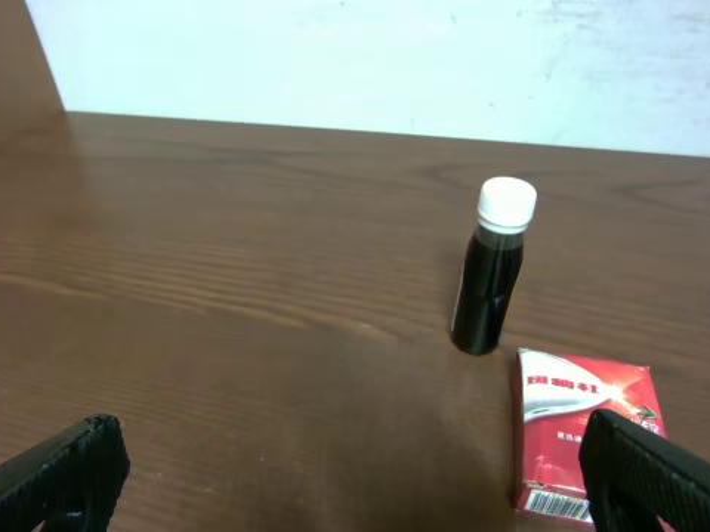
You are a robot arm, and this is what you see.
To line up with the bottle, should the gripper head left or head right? right
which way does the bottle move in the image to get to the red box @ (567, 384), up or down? down
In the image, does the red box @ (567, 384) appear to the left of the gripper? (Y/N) N
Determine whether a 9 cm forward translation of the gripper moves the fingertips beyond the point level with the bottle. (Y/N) N
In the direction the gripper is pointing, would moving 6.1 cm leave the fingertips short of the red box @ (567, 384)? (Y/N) Y
